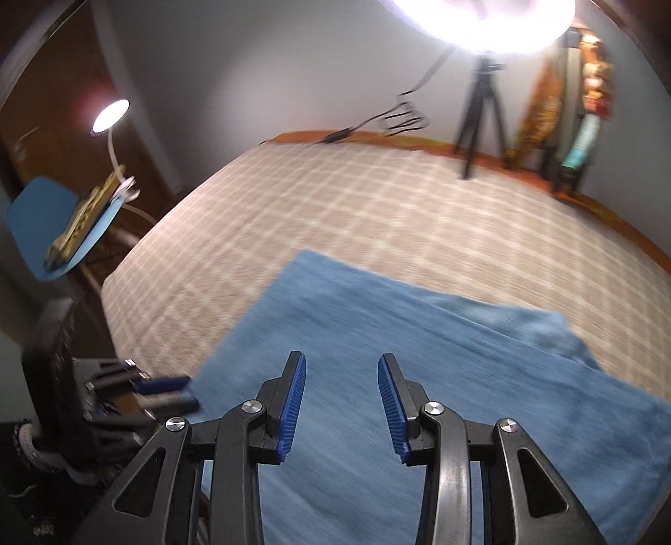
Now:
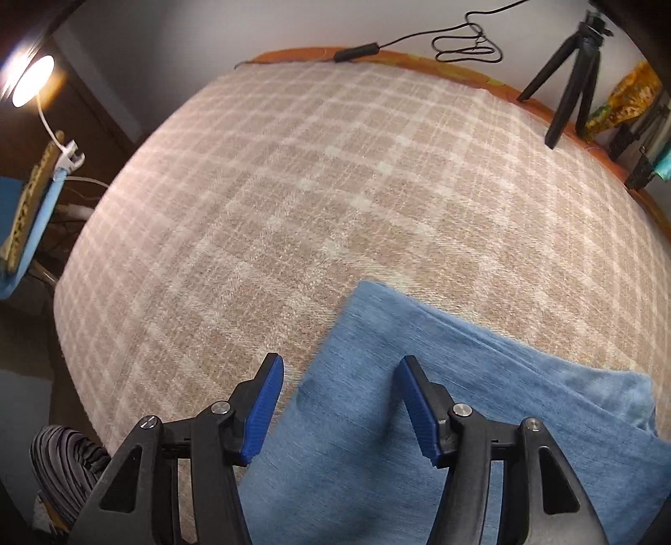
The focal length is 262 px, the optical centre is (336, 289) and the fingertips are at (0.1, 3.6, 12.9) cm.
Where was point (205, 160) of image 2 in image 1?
[234, 205]
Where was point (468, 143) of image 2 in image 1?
[389, 186]
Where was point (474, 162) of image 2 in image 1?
[389, 196]
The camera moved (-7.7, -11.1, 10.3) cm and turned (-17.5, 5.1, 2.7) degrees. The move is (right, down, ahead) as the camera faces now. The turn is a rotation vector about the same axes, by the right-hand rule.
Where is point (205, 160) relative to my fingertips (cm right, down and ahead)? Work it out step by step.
Match in image 1: (234, 205)
Lens distortion: too large to triangulate
Depth by eye ≈ 21.9 cm
Right of the camera ≈ -13.4 cm
Down from the camera ≈ -13.1 cm
Offset = (right, down, depth) − fingertips = (-13.4, -13.1, 21.9) − (0.1, 3.6, 12.9) = (-13.5, -16.7, 9.0) cm
If I closed now, would that point be between the fingertips? no
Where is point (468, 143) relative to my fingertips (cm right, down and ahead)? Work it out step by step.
Match in image 1: (389, 186)
Lens distortion: too large to triangulate
Depth by eye ≈ 17.8 cm
Right of the camera ≈ 11.3 cm
Down from the camera ≈ -12.6 cm
Offset = (right, down, depth) − fingertips = (11.3, -12.6, 17.8) − (0.1, 3.6, 12.9) = (11.2, -16.2, 4.9) cm
If I closed now, would that point be between the fingertips? no
